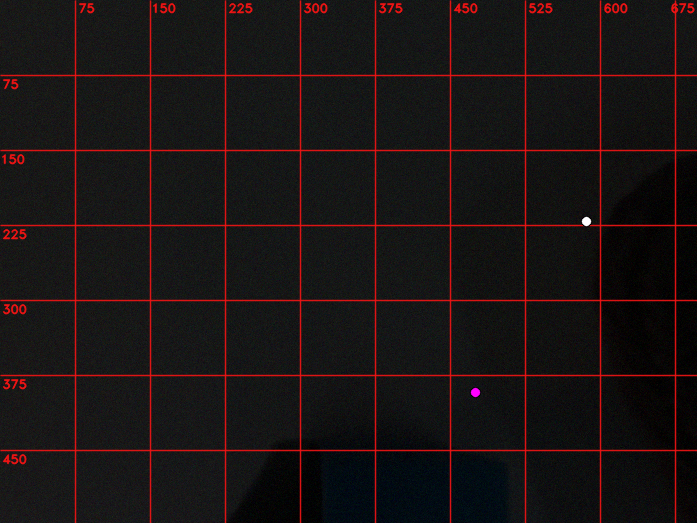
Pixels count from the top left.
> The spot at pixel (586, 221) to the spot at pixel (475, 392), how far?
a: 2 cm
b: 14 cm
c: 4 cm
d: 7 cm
d
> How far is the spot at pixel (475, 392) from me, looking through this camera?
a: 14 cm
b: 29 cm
b
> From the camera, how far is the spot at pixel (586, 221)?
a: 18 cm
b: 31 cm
b
